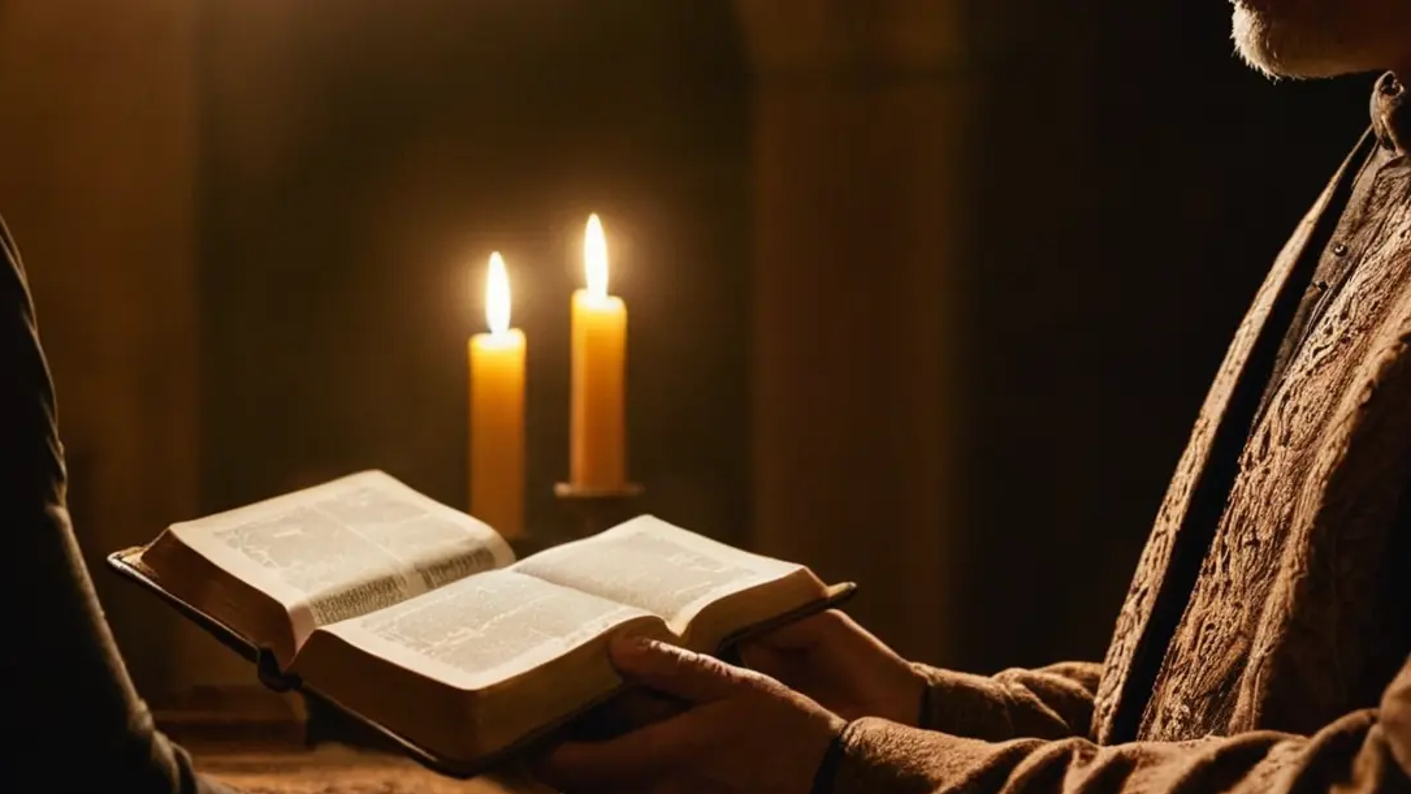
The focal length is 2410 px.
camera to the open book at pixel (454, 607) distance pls 0.94 m
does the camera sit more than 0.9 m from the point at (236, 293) Yes
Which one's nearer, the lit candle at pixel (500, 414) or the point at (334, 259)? The lit candle at pixel (500, 414)
